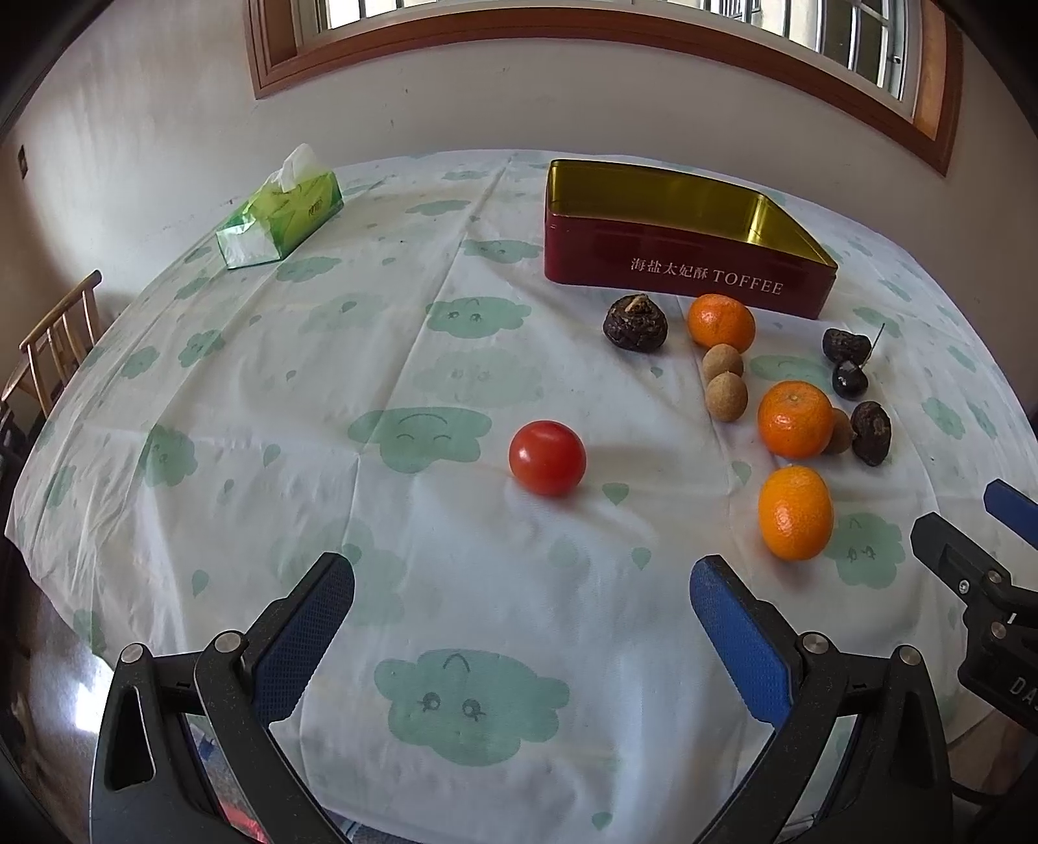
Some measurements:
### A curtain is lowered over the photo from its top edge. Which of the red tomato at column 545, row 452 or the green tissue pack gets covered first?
The green tissue pack

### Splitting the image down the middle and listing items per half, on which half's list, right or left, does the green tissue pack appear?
Left

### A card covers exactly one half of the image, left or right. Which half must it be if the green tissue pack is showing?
Right

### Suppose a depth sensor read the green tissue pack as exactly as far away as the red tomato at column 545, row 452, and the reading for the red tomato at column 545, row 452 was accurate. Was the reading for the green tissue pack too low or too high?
Too low

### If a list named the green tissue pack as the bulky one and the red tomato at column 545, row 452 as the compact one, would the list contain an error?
No

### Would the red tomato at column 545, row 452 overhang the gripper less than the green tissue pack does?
Yes

